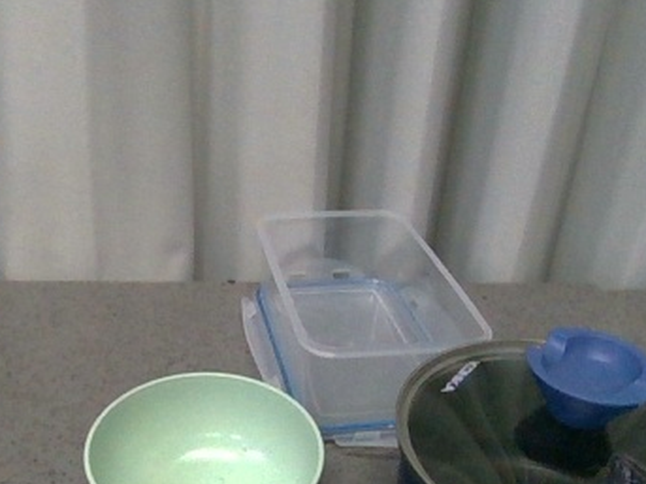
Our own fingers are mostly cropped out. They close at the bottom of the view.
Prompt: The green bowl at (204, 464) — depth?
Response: 0.484 m.

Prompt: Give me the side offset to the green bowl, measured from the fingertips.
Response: Left 0.016 m.

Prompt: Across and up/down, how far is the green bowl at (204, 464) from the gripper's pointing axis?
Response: Left 0.016 m, down 0.262 m.

